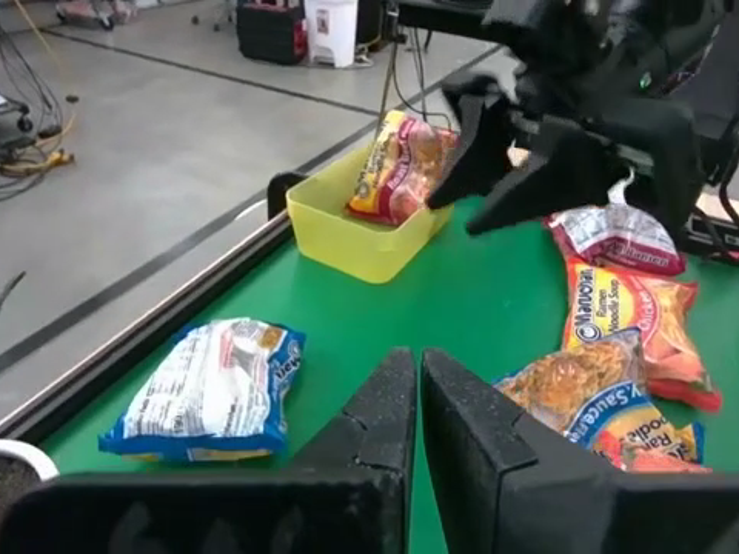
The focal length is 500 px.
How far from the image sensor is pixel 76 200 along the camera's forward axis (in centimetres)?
222.5

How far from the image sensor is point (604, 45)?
267mm

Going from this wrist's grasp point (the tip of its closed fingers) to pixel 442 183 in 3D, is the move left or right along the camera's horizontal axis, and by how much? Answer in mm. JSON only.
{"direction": "right", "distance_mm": 36}

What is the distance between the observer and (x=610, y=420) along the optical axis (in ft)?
1.073

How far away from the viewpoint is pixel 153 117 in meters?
2.982

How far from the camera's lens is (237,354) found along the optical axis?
352mm

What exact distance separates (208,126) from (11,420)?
111.32 inches

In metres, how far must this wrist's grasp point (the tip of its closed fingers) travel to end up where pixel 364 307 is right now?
0.358

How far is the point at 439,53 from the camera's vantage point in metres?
3.864

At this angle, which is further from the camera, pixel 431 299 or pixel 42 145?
pixel 42 145

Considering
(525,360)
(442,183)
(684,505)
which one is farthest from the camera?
(525,360)

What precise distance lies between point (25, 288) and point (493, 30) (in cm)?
197.7

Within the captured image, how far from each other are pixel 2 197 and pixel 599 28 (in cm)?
264.9

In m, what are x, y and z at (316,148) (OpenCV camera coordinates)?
(-0.291, -0.704, 2.747)

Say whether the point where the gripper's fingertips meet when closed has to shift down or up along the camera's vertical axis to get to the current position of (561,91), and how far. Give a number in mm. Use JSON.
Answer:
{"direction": "up", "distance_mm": 126}

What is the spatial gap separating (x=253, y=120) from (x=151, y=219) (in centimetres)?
113.5

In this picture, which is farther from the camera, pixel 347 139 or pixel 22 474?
pixel 347 139

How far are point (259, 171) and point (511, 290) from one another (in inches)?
86.49

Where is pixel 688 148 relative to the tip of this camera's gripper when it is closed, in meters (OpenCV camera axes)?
(0.140, -0.081, 0.124)

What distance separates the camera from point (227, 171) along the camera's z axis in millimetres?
2493

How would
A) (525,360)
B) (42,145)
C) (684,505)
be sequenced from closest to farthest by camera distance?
1. (684,505)
2. (525,360)
3. (42,145)

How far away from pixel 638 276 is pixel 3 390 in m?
1.644

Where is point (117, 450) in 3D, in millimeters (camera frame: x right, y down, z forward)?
(-156, 108, 307)

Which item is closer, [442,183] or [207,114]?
[442,183]

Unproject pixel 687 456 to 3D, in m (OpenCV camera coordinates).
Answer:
(0.212, 0.120, 0.327)

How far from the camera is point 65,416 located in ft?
1.156

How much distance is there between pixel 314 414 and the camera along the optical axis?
0.370m
